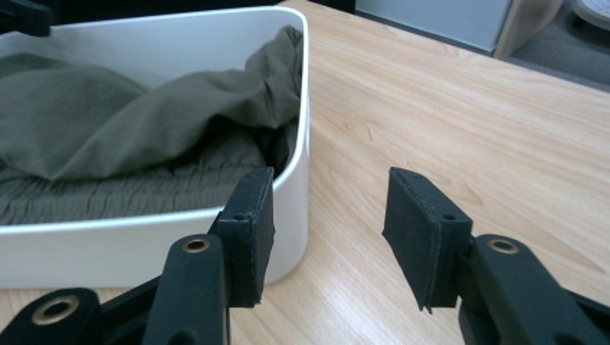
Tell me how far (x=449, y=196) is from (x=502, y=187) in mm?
40

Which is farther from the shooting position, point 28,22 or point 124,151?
point 28,22

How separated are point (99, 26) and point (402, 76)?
0.287 meters

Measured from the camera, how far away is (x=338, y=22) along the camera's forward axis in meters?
0.436

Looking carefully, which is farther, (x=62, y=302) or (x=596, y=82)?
(x=596, y=82)

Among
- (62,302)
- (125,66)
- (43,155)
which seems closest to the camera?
(62,302)

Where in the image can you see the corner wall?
[299,178]

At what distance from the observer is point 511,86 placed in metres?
0.303

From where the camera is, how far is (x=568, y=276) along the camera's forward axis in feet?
0.593

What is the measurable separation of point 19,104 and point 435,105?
32.6 cm

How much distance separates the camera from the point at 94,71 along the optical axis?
24.0 centimetres

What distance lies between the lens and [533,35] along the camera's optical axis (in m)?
1.476

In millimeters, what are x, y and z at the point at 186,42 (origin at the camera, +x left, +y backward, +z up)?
(102, -269, 112)

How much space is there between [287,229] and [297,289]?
48 mm

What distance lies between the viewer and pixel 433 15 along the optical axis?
1.422m

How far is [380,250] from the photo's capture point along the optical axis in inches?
8.00

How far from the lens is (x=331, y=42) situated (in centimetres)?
40.0

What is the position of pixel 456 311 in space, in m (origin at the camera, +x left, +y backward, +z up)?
(-0.086, -0.174, -0.078)
